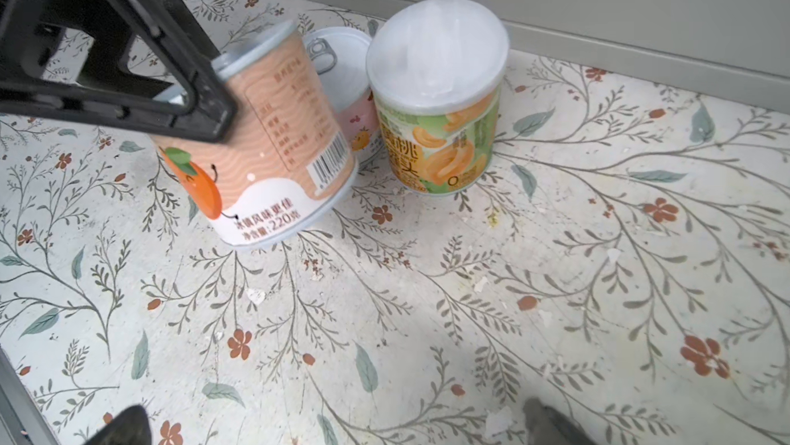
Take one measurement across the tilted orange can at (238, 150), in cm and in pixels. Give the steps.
True size ≈ 6.5 cm
Edge pixels: (178, 179), (330, 106)
Size in the image = √((330 − 178)² + (179 − 106)²) = 169 px
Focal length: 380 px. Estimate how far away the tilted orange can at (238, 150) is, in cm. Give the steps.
Depth = focal length × true size ÷ size in the image = 380 × 6.5 ÷ 169 = 14.6 cm
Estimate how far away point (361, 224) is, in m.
0.27
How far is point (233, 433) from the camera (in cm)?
22.4
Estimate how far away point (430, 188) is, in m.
0.26
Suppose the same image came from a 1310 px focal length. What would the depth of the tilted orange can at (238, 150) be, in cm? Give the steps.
Depth = focal length × true size ÷ size in the image = 1310 × 6.5 ÷ 169 = 50.4 cm
